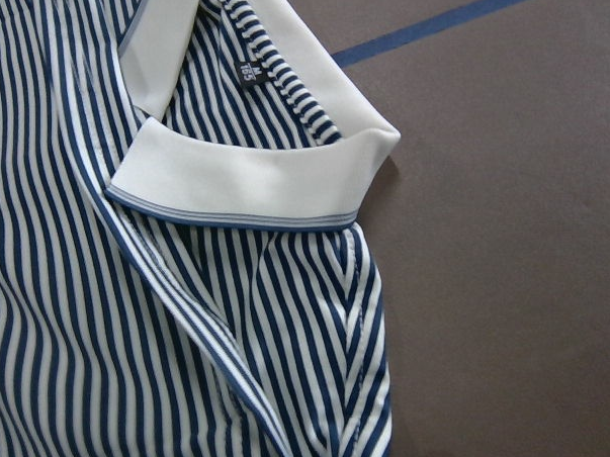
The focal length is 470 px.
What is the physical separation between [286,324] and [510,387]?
0.083 m

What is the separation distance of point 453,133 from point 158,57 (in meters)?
0.153

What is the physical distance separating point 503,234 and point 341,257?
0.065 meters

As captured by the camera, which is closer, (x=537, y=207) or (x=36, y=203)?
(x=537, y=207)

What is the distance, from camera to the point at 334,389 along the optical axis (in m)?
0.167

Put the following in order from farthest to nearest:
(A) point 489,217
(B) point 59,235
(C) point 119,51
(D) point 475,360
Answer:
(C) point 119,51, (B) point 59,235, (A) point 489,217, (D) point 475,360

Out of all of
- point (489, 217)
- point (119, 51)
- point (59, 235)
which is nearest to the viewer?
point (489, 217)

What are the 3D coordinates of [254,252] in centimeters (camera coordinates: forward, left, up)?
(19.6, 2.1, -1.0)

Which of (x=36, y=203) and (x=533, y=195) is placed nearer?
(x=533, y=195)

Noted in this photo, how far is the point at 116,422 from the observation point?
0.570ft

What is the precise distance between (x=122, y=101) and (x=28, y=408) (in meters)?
0.142

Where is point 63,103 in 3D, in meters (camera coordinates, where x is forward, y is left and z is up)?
(0.229, 0.118, 0.061)

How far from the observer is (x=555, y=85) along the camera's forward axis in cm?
20.7

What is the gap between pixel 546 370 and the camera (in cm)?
16.3

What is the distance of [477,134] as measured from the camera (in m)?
0.203

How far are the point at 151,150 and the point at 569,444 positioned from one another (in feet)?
0.658

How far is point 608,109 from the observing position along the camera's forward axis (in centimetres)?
19.8

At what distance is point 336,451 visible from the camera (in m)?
0.158

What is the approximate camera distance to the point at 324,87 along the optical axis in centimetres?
21.4

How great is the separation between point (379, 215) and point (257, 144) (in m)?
0.066

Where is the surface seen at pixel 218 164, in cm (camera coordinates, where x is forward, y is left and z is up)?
(20.6, 3.8, 2.8)

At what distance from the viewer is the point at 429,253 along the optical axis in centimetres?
18.6

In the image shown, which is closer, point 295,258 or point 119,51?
point 295,258
